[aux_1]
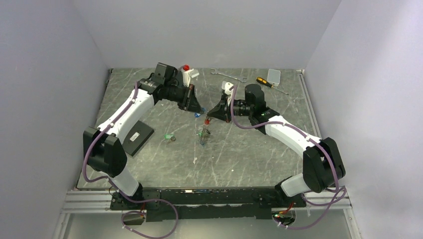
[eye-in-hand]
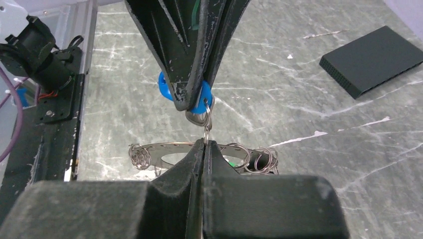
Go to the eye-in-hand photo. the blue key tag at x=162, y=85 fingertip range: 5cm
